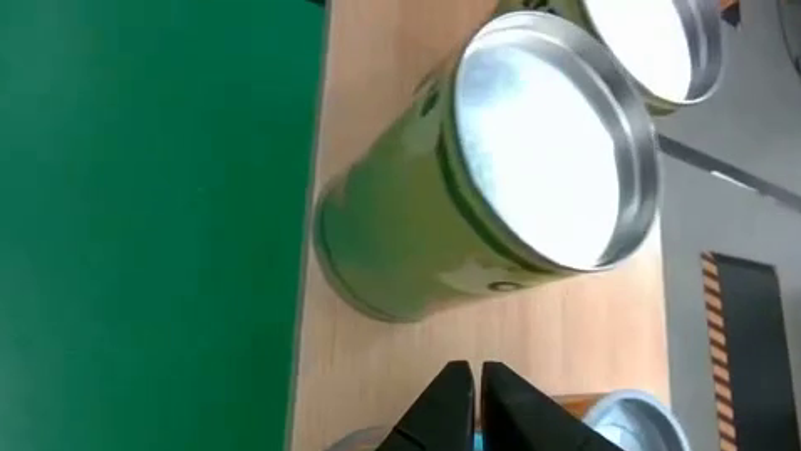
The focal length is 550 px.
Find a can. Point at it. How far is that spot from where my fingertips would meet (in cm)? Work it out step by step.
Where the fingertips would meet: pixel (489, 394), depth: about 10.9 cm
Can: pixel (493, 202), depth: about 12.2 cm
Forward = object depth - fingertip depth = 12.2 - 10.9 = 1.3 cm
Right of the fingertips: about 0.2 cm
Down from the fingertips: about -4.1 cm
Total distance = sqrt(forward^2 + right^2 + down^2) = sqrt(1.3^2 + 0.2^2 + (-4.1)^2) = 4.3 cm
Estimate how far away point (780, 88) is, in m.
2.521
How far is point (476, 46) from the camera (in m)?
0.125
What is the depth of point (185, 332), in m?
0.310
